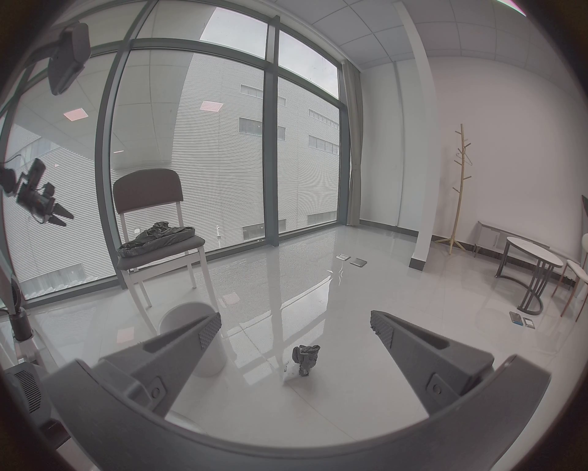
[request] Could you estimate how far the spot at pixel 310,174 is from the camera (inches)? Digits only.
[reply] 81.6
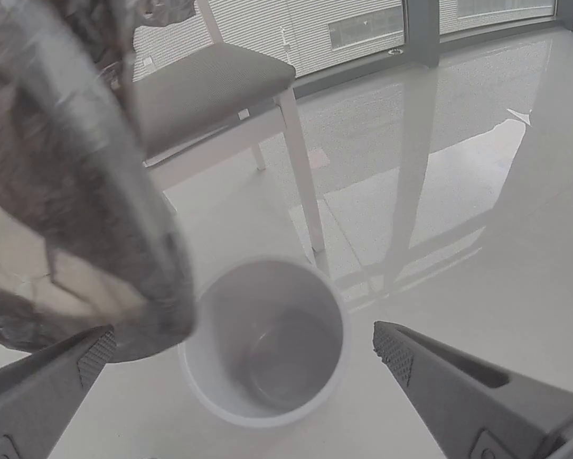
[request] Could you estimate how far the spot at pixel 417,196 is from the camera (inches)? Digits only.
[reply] 27.6
